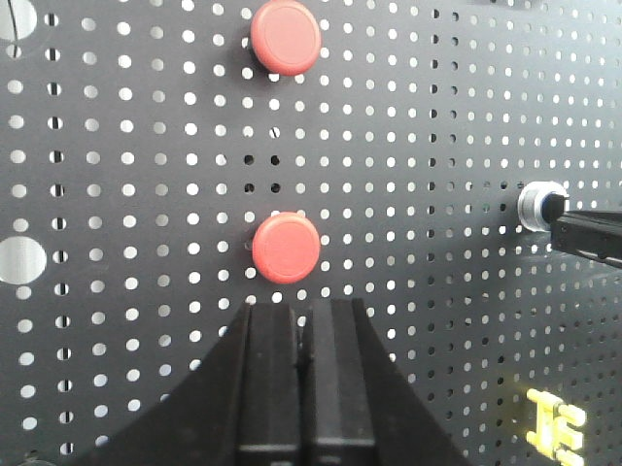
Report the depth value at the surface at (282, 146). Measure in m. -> Close to 0.269 meters.
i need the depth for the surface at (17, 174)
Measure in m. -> 0.220 meters.
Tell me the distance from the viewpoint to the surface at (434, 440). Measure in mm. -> About 68 millimeters.
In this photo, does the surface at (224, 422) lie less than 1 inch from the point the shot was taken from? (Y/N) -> N.
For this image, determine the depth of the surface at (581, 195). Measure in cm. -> I'd say 38.1 centimeters.
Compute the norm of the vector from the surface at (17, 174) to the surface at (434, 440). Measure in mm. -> It comes to 217 millimeters.
